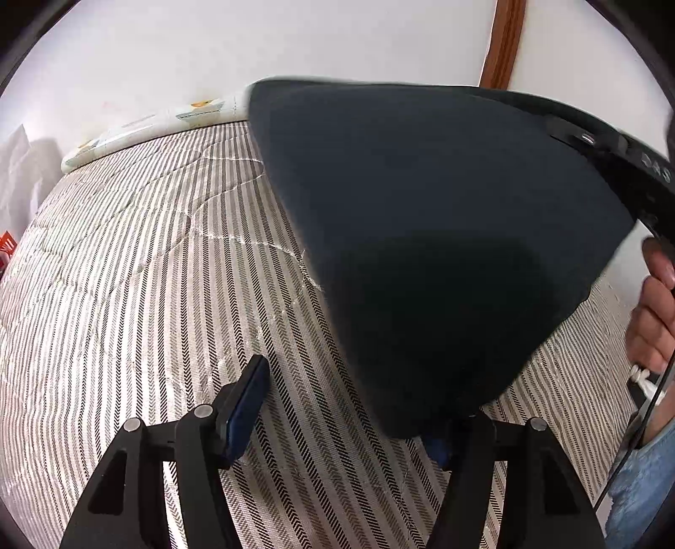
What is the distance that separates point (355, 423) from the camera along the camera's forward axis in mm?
110

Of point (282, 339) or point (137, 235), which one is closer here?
point (282, 339)

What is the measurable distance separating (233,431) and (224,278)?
104 millimetres

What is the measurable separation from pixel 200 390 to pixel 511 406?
0.174 metres

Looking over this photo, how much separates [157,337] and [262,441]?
8.1cm

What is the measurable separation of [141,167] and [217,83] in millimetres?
220

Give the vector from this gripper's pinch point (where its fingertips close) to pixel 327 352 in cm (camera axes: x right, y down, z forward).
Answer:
(-0.3, -0.4, 0.0)

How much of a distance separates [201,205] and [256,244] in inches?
3.01

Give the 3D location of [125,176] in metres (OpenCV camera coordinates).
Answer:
(-0.267, -0.149, 0.225)

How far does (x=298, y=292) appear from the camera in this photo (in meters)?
0.151

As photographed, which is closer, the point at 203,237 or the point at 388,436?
the point at 388,436

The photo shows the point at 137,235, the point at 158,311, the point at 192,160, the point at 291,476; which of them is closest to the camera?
the point at 291,476

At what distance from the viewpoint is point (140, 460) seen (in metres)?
0.045

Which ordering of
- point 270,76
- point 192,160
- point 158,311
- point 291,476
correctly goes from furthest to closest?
point 270,76 > point 192,160 > point 158,311 > point 291,476

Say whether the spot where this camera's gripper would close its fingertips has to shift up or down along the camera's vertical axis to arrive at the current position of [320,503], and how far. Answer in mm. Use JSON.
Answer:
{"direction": "down", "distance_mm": 55}

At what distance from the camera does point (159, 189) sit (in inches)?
8.09

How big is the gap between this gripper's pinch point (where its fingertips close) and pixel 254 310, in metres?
0.051

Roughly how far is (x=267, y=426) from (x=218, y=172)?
9.50 inches

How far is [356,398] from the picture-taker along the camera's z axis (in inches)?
4.63

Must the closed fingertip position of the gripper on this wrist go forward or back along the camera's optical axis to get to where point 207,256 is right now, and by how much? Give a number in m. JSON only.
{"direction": "forward", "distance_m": 0.028}

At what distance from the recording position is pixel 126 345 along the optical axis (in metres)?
0.112

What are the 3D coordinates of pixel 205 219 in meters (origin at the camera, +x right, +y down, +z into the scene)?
(-0.102, -0.058, 0.182)

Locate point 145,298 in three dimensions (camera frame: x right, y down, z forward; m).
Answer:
(-0.119, 0.003, 0.132)

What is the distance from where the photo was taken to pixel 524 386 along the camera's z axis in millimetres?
128

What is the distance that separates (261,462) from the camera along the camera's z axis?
0.092 metres

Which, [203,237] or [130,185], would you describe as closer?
[203,237]

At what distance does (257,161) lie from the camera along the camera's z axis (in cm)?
25.1
